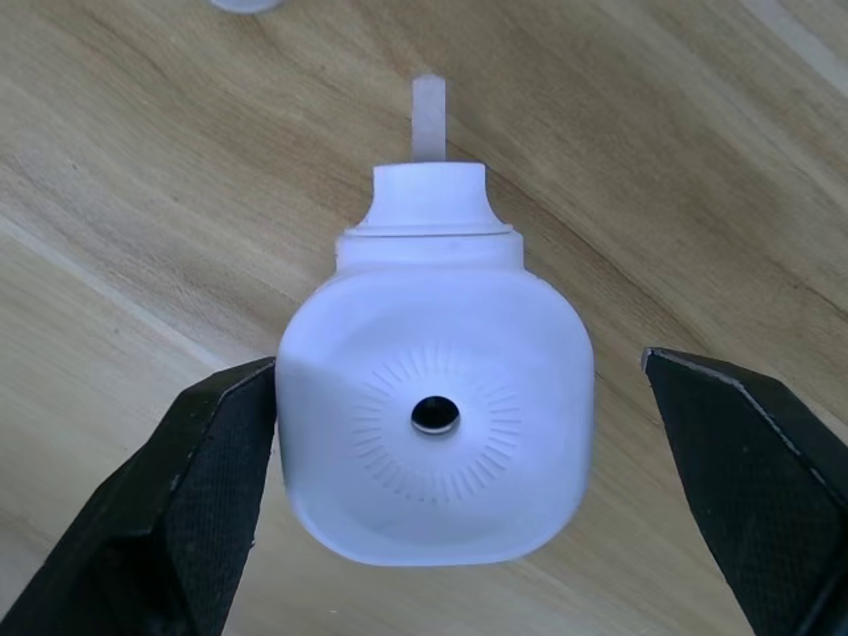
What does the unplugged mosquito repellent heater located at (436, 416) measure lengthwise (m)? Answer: About 0.097 m.
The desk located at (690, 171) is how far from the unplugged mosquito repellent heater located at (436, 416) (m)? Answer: About 0.082 m.
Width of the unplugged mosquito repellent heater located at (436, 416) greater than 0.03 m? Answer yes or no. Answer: Yes.
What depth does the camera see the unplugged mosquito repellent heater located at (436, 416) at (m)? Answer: About 0.090 m.
